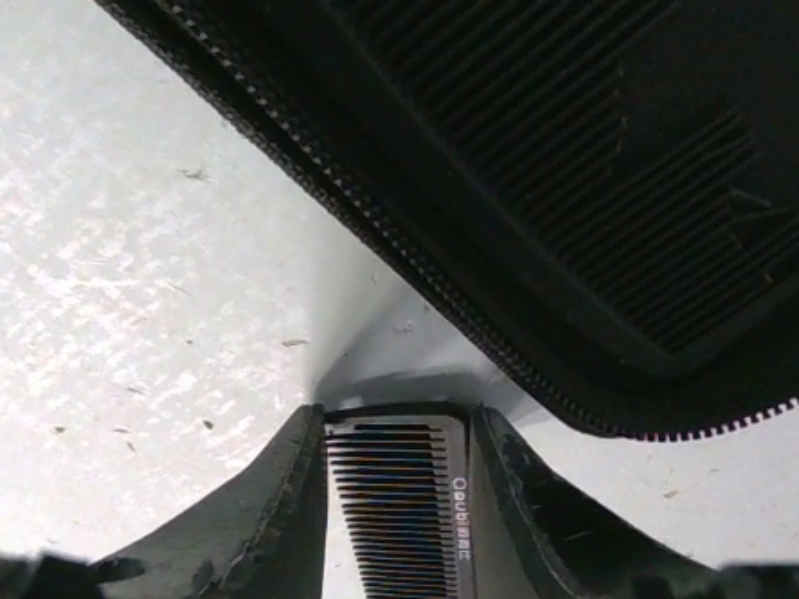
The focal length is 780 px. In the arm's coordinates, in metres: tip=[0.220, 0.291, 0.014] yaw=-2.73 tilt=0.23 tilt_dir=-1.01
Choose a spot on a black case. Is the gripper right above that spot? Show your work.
Black case: at (708, 130)
Spot straight below the gripper: (401, 419)
Gap right in the image ≈ 0.040 m
Gap up in the image ≈ 0.066 m
Image right, in the arm's axes = (cos(yaw), sin(yaw)) = (cos(-2.73), sin(-2.73)) = (-0.916, -0.400)
Image up, in the arm's axes = (-sin(yaw), cos(yaw)) = (0.400, -0.916)
Move = gap right × image right + gap up × image up = 0.040 × (-0.916, -0.400) + 0.066 × (0.400, -0.916) = (-0.010, -0.076) m
New position = tip + move = (0.220, 0.291) + (-0.010, -0.076) = (0.210, 0.215) m
Distance to move = √((-0.010)² + (-0.076)²) = 0.077 m
Lined up (within 0.02 m)? 0.077 ≥ 0.02, so no
